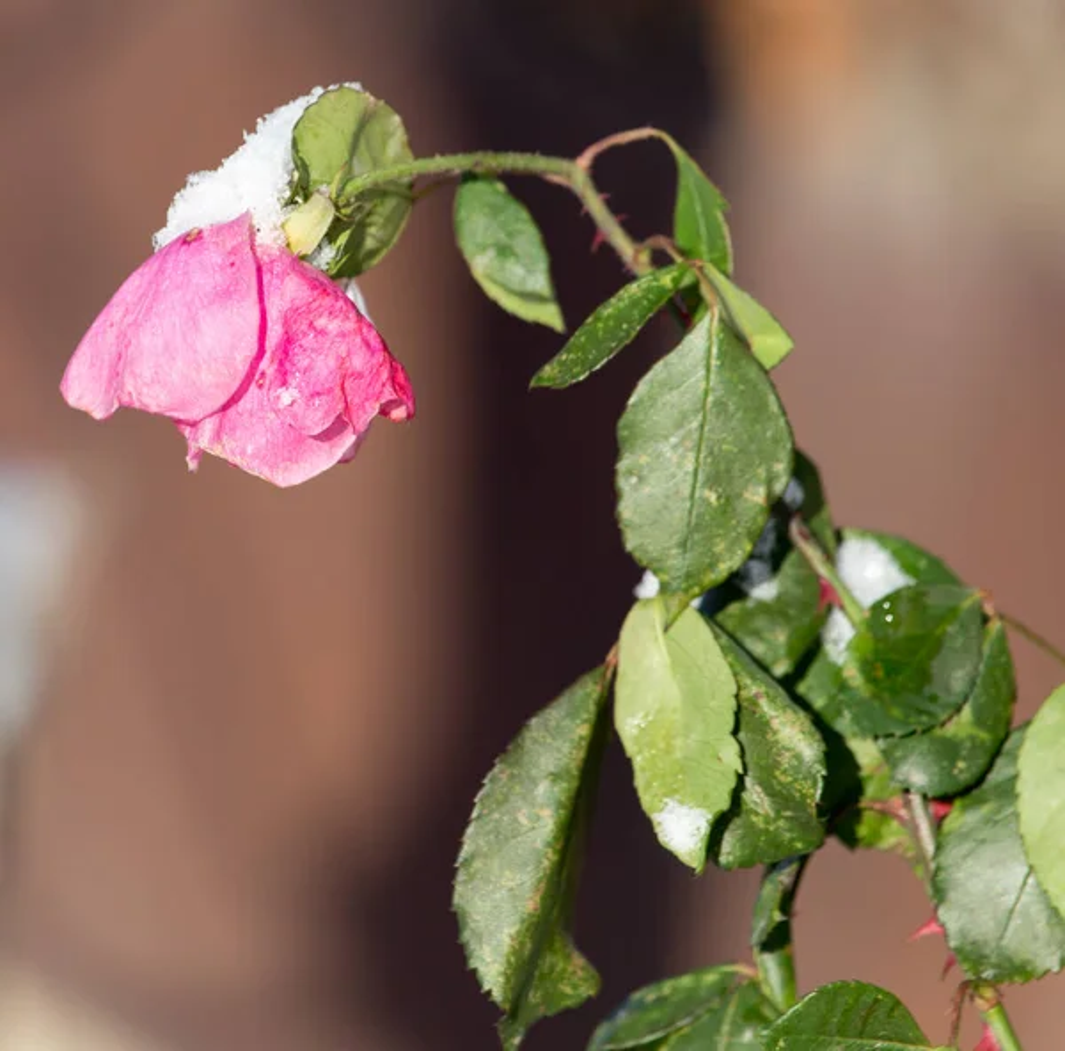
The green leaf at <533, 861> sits 0.32 m from the camera.
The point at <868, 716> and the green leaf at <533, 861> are 0.06 m apart.
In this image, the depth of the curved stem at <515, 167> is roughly 0.33 m.
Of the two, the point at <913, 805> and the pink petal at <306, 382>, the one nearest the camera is the pink petal at <306, 382>.
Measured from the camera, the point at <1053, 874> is 0.30 m away.
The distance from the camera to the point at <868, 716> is 0.33 m.
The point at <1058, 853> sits 0.30 m from the camera.
